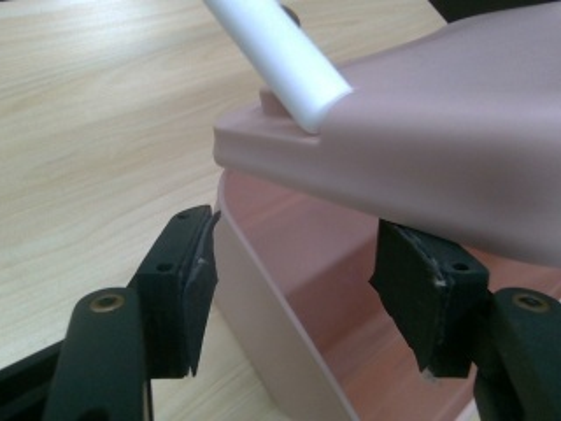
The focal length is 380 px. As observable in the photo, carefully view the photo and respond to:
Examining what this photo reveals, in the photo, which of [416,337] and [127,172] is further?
[127,172]

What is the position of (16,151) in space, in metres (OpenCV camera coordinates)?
(-0.201, -0.045, 0.278)

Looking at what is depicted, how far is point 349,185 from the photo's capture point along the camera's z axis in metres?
0.095

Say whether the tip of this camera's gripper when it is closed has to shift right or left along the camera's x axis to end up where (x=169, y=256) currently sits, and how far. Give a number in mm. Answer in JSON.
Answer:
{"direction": "left", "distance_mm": 26}

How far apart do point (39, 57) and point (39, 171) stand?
4.40 inches

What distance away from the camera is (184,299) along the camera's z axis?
0.237ft

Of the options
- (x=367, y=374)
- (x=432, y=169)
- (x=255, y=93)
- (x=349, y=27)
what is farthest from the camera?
(x=349, y=27)

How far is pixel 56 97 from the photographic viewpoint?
1.002 ft

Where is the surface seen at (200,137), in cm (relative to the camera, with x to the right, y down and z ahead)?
(-7.1, -6.5, 33.6)

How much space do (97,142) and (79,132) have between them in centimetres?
1.7

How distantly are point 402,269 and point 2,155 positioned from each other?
1.005 feet

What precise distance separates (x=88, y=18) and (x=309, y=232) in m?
0.287

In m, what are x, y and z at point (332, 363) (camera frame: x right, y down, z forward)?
(0.039, 0.116, 0.289)

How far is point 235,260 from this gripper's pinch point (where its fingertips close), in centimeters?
9.4

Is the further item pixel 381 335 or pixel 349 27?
pixel 349 27

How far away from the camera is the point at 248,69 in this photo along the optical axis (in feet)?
1.267

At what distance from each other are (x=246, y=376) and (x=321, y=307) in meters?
0.078

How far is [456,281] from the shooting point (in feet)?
0.233

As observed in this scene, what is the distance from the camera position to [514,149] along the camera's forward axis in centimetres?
6.7

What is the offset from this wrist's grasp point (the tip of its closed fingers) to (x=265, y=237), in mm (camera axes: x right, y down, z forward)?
(-16, 15, 198)

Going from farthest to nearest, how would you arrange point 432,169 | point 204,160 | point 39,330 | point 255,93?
point 255,93 → point 204,160 → point 39,330 → point 432,169

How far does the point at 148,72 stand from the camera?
345 millimetres

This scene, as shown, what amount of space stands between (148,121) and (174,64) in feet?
0.239

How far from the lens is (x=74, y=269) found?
0.852 ft

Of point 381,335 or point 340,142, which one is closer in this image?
point 340,142

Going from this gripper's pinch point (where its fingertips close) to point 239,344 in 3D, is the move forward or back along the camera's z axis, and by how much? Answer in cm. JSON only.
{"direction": "forward", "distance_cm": 16.2}

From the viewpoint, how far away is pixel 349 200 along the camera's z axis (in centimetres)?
9.8
